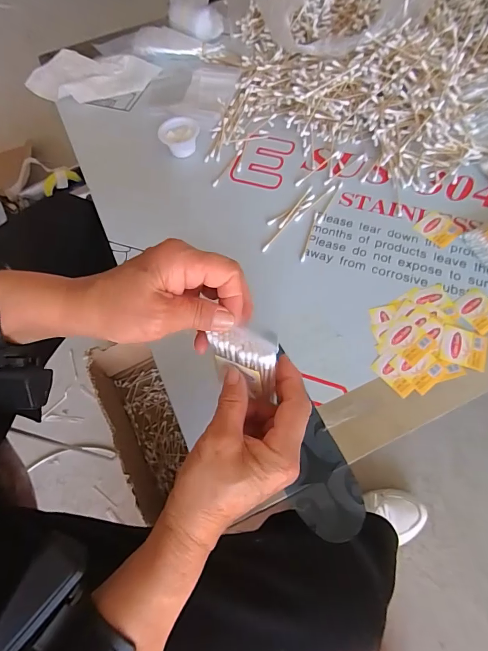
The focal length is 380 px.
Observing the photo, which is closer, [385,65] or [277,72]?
[385,65]

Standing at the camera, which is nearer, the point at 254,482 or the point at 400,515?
the point at 254,482

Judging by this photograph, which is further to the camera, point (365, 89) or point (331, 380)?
point (365, 89)

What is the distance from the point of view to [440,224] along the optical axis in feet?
1.451

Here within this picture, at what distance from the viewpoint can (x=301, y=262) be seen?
0.432 metres

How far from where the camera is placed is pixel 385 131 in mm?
482

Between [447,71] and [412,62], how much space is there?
44 mm

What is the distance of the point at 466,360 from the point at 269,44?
1.770 ft

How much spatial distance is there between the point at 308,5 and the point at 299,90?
157 mm

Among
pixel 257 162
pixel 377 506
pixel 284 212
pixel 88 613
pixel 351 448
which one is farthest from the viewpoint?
pixel 377 506

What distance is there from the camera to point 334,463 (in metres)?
0.338

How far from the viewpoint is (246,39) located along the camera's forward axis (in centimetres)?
59.3

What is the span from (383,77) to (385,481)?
2.219 ft

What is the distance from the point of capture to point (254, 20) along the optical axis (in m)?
0.586

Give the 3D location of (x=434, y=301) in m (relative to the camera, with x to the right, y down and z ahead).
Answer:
(0.202, -0.025, 0.400)

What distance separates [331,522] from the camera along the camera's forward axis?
32.0 centimetres

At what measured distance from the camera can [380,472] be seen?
2.431ft

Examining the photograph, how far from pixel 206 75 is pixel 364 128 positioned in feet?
0.815

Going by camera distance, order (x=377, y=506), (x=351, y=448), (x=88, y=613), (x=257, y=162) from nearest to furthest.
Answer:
(x=88, y=613) < (x=351, y=448) < (x=257, y=162) < (x=377, y=506)

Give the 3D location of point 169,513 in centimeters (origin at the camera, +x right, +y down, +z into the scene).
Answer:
(-4.8, 12.1, 24.2)

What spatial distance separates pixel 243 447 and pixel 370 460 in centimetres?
59.0

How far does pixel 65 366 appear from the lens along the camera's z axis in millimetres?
871

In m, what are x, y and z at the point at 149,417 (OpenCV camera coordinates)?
(-0.203, 0.197, 0.804)
